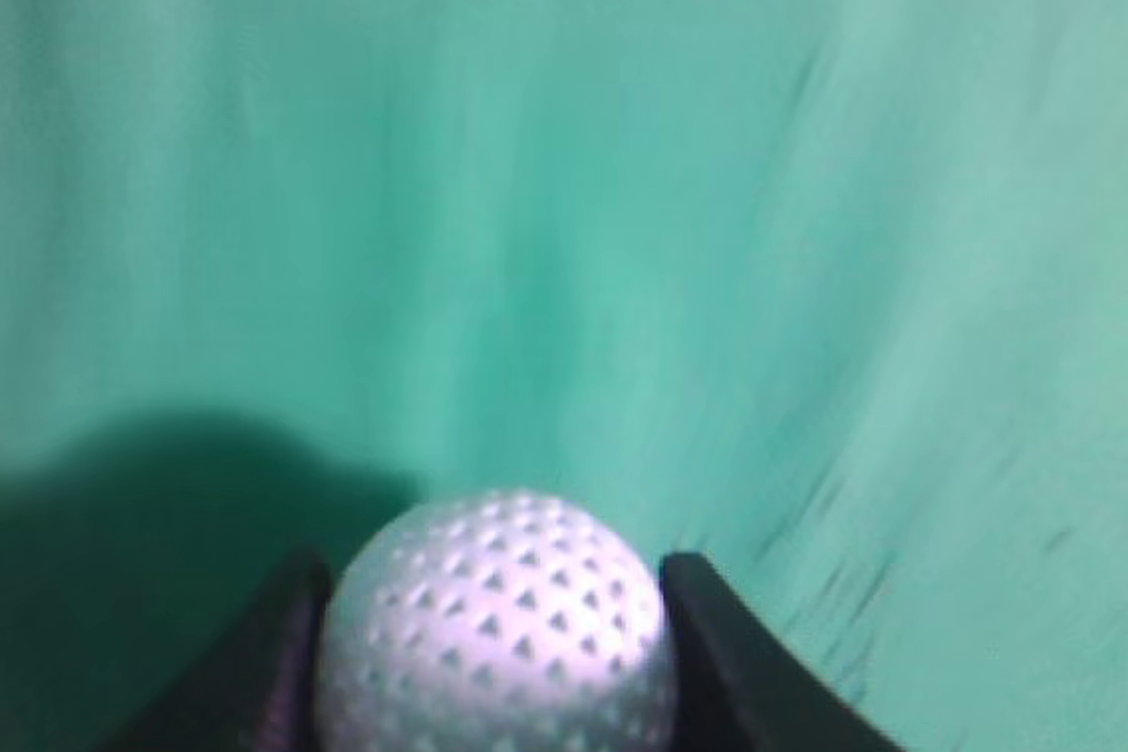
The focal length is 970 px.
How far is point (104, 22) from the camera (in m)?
0.157
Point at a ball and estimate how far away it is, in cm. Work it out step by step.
Position in the image: (499, 679)
Edge pixels: (318, 669), (674, 669)
Apparent span = 674 − 318 = 356 px
Real span ≈ 3.6 cm
Distance from the camera = focal length × real span ÷ apparent span = 970 × 3.6 ÷ 356 = 9.8 cm
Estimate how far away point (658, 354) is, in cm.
17.2
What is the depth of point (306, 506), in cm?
17.7
